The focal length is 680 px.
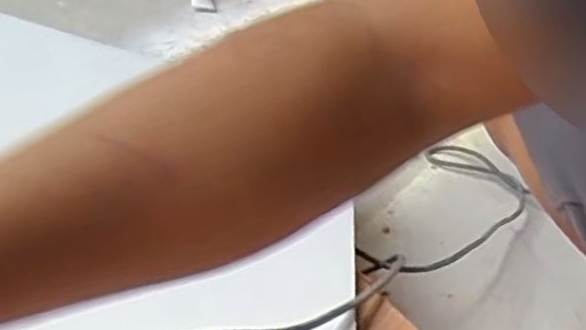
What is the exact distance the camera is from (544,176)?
46.1 centimetres

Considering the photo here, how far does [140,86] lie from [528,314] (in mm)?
588

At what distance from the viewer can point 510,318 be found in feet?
2.335

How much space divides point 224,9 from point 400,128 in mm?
1235

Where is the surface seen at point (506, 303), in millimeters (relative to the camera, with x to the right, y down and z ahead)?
(230, 147, 737)

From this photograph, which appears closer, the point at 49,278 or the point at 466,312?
the point at 49,278

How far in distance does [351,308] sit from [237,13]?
1061mm

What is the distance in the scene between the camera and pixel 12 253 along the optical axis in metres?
0.211

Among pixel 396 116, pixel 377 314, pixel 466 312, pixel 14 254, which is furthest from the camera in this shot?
pixel 466 312

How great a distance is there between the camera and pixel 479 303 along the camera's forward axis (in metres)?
0.724

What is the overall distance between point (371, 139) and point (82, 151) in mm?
105

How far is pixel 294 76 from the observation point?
23.7 centimetres

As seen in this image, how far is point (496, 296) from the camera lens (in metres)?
0.745

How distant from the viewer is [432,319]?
26.95 inches

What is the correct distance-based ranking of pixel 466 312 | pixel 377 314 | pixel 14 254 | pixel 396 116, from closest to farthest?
pixel 14 254
pixel 396 116
pixel 377 314
pixel 466 312

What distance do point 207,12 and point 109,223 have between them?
4.102 feet

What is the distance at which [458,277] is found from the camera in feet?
2.455

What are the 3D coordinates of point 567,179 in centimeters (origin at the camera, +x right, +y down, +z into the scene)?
(18.1, 0.9, 44.6)

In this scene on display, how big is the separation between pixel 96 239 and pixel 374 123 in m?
0.107

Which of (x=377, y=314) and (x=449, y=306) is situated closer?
(x=377, y=314)

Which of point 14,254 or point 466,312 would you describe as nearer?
point 14,254

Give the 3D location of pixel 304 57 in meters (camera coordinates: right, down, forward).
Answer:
(0.004, -0.039, 0.241)

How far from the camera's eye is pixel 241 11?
147.9cm
